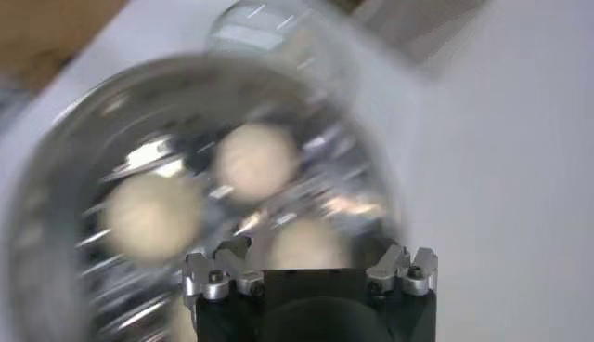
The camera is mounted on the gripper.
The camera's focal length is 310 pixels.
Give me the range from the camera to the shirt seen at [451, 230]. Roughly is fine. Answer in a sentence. I can't find the shirt in this picture.
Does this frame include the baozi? Yes
